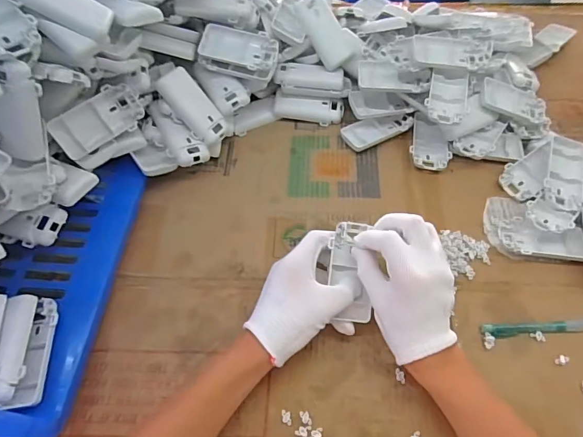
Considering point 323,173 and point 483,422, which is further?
point 323,173

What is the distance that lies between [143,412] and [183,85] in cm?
35.4

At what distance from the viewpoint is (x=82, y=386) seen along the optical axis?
1.316 feet

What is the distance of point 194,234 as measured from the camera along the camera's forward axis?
480 millimetres

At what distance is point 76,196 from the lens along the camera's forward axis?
437 mm

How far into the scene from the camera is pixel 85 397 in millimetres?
399

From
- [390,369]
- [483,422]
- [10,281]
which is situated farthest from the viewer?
[10,281]

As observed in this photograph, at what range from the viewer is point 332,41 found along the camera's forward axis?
20.99 inches

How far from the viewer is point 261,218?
0.493 metres

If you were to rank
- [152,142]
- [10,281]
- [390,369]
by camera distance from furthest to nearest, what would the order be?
[152,142] → [10,281] → [390,369]

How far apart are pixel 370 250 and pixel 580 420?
248mm

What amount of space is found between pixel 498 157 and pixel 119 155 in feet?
1.494

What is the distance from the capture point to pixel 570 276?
43.4cm

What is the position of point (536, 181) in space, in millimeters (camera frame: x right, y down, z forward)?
(301, -45, 489)

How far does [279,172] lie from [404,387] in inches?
11.27

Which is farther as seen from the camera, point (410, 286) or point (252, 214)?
point (252, 214)

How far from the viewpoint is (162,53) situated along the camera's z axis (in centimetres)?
52.4

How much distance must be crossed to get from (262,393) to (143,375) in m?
0.117

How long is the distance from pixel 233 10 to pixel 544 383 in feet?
1.773

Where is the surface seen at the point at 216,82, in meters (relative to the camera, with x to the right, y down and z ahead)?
(-0.092, -0.169, 0.521)

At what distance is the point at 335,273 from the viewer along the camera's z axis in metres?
0.403

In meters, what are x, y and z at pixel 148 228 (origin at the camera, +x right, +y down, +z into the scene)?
(-0.163, 0.011, 0.486)

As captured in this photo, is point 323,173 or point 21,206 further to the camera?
point 323,173
